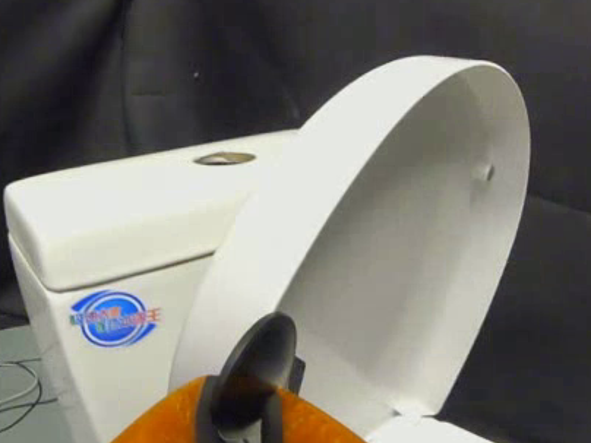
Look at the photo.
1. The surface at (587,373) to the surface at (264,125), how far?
approx. 77.8 cm
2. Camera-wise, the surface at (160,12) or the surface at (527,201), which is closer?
the surface at (527,201)
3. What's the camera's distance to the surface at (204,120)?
approx. 104.5 cm
